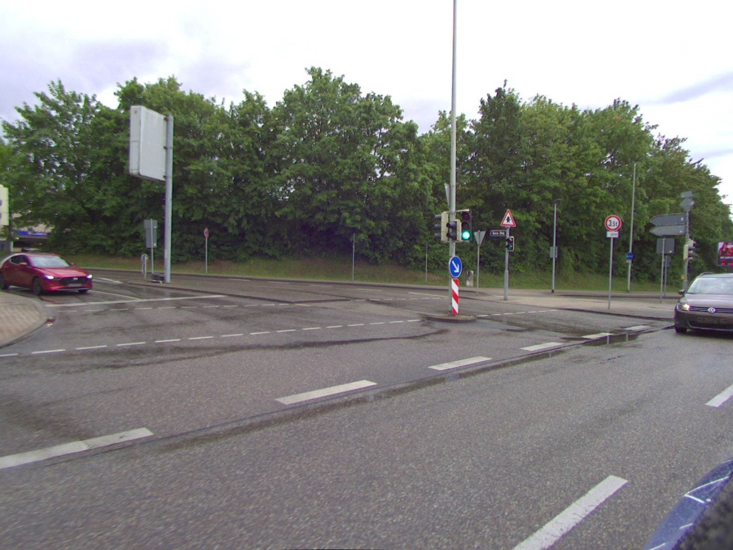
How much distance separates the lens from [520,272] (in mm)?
39275

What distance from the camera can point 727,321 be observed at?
1171 cm

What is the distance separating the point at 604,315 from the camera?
16.2 metres

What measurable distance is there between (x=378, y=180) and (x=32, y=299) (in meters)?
22.3

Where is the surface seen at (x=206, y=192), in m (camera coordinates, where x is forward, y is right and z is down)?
(31.05, -11.19, -5.57)

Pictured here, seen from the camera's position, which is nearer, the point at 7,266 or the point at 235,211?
the point at 7,266

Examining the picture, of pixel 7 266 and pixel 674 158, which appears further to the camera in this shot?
pixel 674 158

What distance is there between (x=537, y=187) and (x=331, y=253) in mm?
16708

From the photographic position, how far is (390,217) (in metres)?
36.7

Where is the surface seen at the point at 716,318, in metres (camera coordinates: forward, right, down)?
(11.85, 8.57, 1.03)

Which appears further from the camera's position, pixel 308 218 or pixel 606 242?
pixel 606 242

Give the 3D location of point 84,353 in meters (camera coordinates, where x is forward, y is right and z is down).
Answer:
(7.36, -4.74, 1.28)

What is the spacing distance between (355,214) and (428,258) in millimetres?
8561

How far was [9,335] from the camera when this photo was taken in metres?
8.62

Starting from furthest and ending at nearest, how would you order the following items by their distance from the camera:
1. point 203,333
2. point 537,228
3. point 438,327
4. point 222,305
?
point 537,228 → point 222,305 → point 438,327 → point 203,333

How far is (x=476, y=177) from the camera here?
3614cm

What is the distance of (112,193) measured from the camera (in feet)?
111

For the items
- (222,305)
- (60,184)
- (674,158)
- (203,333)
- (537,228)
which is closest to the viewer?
(203,333)

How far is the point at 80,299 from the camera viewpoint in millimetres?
14653

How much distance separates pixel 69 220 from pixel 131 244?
8.18 metres

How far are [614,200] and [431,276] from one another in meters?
16.9

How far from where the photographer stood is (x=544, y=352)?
28.8 feet

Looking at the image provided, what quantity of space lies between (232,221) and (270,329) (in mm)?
23365
